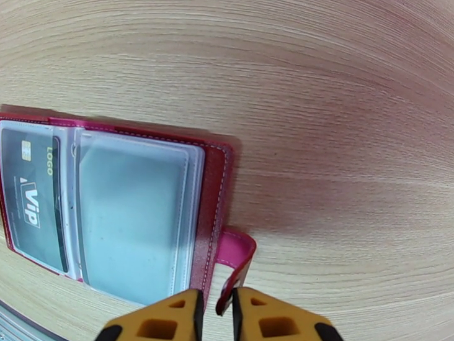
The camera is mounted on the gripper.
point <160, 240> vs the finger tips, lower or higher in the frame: higher
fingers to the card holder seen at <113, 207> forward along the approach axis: 4 cm
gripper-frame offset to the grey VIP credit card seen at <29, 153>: left 11 cm; up 4 cm; forward 5 cm
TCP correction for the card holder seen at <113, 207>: left 5 cm; up 1 cm
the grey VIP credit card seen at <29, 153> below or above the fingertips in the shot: above
